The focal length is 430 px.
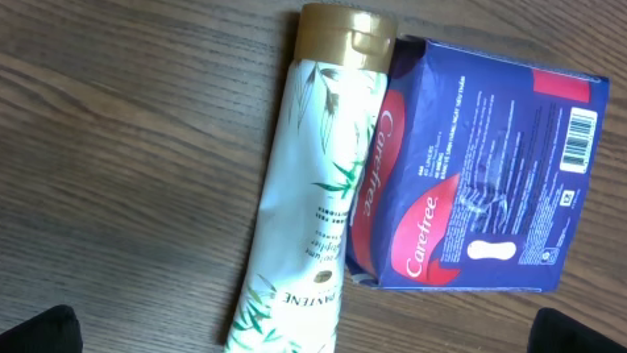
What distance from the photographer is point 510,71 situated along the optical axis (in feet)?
0.683

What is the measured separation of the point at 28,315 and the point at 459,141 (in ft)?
0.785

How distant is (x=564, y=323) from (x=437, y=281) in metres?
0.136

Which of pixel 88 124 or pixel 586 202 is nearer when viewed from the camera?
pixel 88 124

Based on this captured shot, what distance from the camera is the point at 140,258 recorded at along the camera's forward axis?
0.758 ft

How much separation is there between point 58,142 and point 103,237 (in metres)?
0.054

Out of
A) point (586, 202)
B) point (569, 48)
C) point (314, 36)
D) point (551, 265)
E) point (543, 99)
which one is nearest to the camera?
point (314, 36)

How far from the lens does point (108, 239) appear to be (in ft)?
0.736

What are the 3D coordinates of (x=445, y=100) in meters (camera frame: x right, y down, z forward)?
(0.061, -0.035, 0.199)

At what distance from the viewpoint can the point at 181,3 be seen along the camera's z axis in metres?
0.212

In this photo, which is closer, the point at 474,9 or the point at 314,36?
the point at 314,36

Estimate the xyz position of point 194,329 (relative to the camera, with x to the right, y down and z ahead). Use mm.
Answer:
(-70, 90, 247)

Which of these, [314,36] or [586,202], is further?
[586,202]

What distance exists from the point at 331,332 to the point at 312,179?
9.3 cm

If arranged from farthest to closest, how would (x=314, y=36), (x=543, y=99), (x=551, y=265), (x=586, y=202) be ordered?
(x=586, y=202) > (x=551, y=265) > (x=543, y=99) > (x=314, y=36)

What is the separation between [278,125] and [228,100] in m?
0.034

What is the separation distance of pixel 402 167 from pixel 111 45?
0.153m

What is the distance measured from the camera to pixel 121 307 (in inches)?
9.19

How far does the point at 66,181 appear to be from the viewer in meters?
0.213

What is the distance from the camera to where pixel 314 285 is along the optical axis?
216 mm

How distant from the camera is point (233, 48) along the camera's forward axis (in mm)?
223

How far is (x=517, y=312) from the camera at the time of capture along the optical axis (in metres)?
0.312

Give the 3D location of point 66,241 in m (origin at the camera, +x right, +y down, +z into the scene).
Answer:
(-0.130, 0.034, 0.219)
